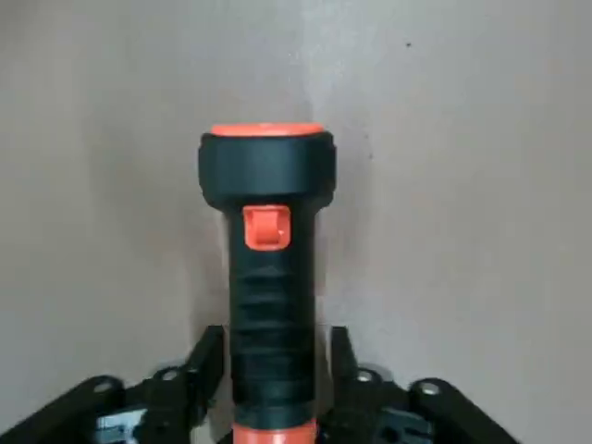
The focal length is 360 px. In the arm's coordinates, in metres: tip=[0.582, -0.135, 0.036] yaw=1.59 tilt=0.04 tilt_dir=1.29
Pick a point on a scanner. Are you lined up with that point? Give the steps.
Scanner: pixel (270, 305)
Where the gripper would land: (278, 343)
Error right in the image: about -0.001 m
Error up in the image: about 0.029 m
Image right, in the arm's axes = (cos(yaw), sin(yaw)) = (cos(1.59), sin(1.59)) = (-0.019, 1.000)
Image up, in the arm's axes = (-sin(yaw), cos(yaw)) = (-1.000, -0.019)
Move = error right * image right + error up * image up = -0.001 * (-0.019, 1.000) + 0.029 * (-1.000, -0.019) = (-0.029, -0.002) m
Goal = tip + move = (0.582, -0.135) + (-0.029, -0.002) = (0.553, -0.137) m
Distance to move = sqrt((-0.029)^2 + (-0.002)^2) = 0.029 m
Lined up (within 0.02 m)? 0.029 >= 0.02, so no
